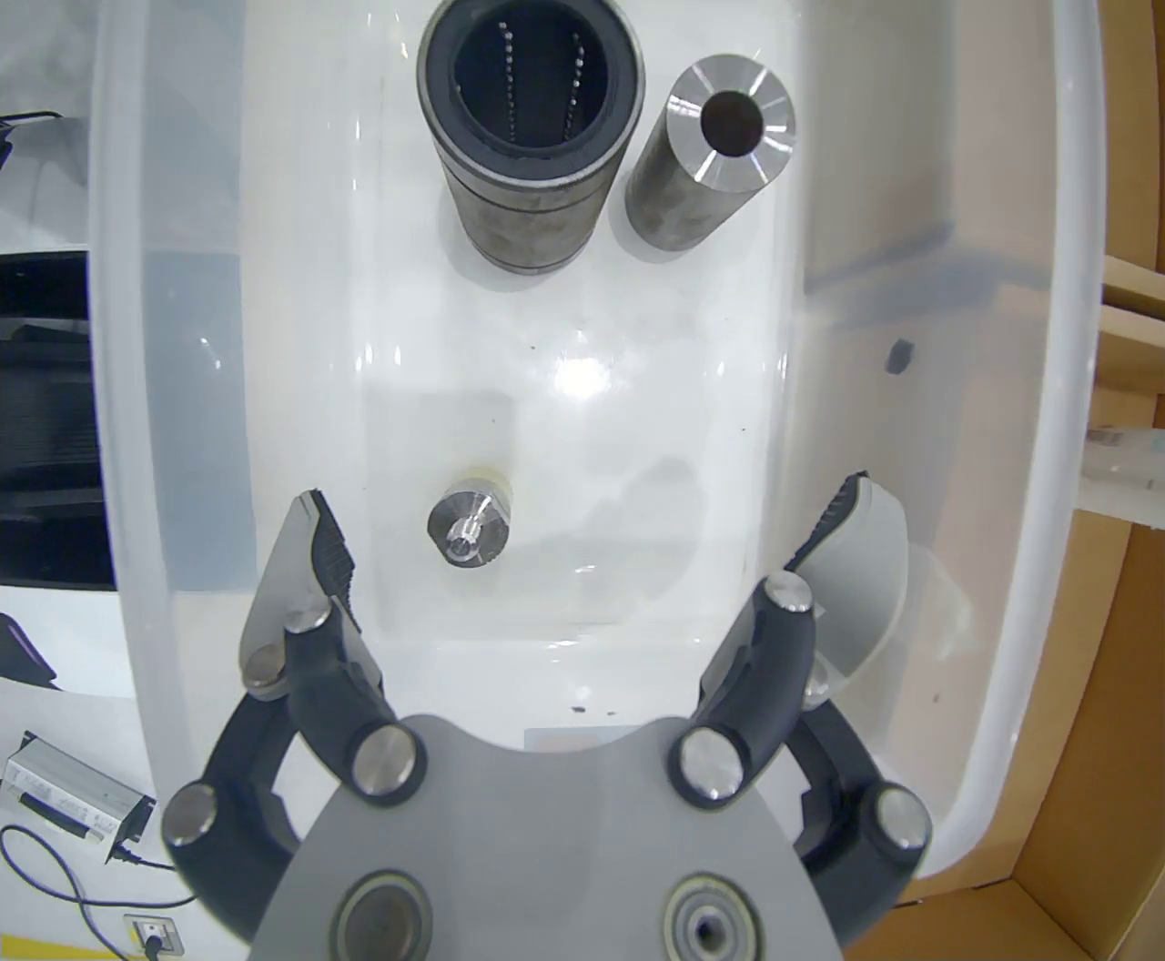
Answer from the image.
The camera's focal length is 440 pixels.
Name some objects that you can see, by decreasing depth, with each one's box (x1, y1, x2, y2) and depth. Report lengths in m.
1. translucent plastic bin: [91, 0, 1104, 871], 0.180 m
2. small metal cylinder: [427, 476, 511, 568], 0.129 m
3. hollow metal cylinder: [417, 0, 644, 274], 0.126 m
4. hollow metal cylinder: [625, 54, 795, 251], 0.120 m

